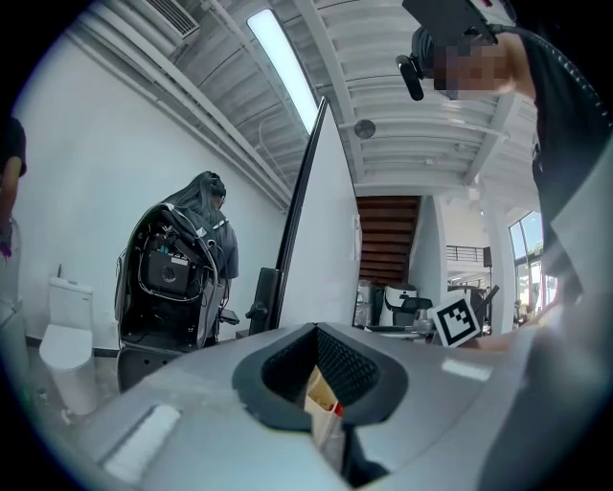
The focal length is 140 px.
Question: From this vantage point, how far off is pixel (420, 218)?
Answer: 213.9 centimetres

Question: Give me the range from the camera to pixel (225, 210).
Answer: 174.8 centimetres

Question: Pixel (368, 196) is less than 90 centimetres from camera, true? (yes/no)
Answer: no

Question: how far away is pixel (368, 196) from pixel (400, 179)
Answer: 53.6 centimetres

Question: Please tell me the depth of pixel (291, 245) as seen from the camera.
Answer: 22.5 centimetres

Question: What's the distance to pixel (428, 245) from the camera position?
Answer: 187.6 centimetres

